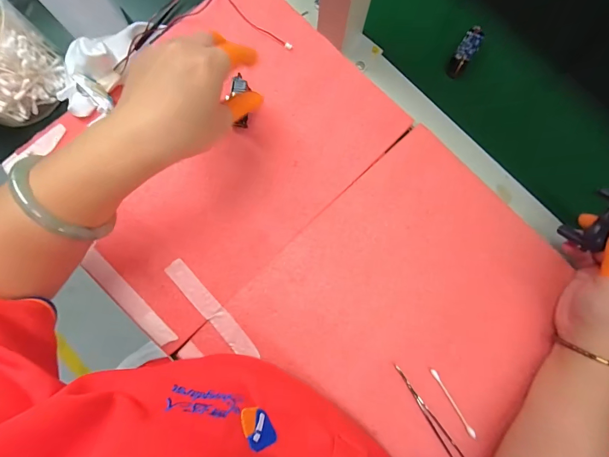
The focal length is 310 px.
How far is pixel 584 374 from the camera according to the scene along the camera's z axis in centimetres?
26.5

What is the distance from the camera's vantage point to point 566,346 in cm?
28.2

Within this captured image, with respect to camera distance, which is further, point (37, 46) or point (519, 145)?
point (519, 145)

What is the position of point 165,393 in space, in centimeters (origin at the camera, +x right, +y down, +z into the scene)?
(-8.5, 10.2, 19.3)

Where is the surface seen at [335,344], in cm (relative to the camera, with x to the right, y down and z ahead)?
(3.2, 11.6, 31.4)

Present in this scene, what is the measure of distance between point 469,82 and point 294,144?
0.52 m

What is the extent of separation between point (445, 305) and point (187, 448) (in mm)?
267

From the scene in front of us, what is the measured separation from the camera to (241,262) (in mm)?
321

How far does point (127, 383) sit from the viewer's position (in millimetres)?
189

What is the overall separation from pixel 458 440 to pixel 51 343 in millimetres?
357

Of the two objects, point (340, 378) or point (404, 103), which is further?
point (404, 103)

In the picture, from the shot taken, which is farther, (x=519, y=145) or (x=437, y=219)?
(x=519, y=145)

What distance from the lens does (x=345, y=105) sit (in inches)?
13.42

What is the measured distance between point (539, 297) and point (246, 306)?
298mm

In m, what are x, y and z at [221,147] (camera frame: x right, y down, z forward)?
(-0.088, -0.085, 0.331)

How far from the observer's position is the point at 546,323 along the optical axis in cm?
31.2

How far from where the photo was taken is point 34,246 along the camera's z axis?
21.5cm

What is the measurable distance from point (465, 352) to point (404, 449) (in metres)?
0.11

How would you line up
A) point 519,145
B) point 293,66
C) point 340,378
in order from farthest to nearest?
point 519,145, point 293,66, point 340,378

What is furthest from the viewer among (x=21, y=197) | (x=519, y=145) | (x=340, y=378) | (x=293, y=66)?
(x=519, y=145)

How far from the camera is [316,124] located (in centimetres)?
33.9

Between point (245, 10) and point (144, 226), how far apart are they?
26.0 cm

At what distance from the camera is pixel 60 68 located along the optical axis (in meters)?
0.34
